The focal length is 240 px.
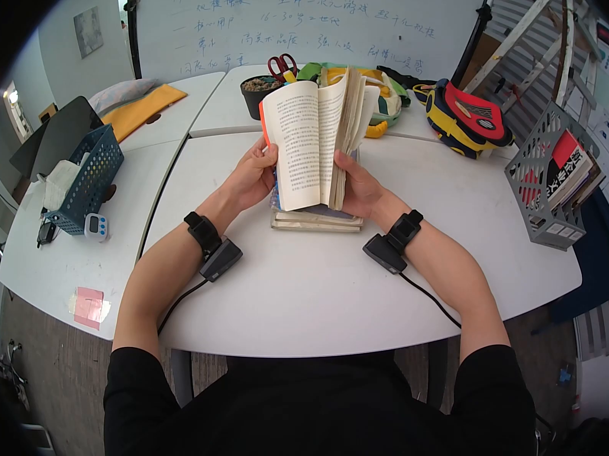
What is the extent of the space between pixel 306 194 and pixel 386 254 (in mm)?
151

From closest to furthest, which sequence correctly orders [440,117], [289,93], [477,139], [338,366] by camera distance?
[338,366]
[289,93]
[477,139]
[440,117]

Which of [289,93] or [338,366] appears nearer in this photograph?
[338,366]

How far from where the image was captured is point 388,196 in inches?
13.46

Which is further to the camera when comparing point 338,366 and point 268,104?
point 268,104

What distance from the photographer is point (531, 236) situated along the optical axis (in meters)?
0.38

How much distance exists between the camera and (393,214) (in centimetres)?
33.8

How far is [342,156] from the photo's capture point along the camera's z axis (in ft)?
0.94

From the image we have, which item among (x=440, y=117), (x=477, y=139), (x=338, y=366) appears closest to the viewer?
(x=338, y=366)

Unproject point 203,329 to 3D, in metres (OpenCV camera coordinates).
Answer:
(-0.153, 0.148, 0.304)

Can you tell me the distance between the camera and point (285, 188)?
35.7 centimetres

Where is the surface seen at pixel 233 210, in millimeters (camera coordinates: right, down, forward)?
(-114, -28, 362)

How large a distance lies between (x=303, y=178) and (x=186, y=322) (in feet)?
0.94

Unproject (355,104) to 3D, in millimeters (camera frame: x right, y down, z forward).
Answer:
(67, -172, 287)

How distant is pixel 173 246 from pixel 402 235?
0.33m

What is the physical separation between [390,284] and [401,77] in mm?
921

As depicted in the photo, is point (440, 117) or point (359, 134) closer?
point (359, 134)

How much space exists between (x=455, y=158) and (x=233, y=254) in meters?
0.59

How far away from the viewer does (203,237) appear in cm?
32.3

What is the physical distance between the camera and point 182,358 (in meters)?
0.36

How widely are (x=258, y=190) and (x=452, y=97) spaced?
0.60 m

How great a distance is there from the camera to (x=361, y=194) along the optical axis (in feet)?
1.11

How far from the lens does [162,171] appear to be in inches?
18.17
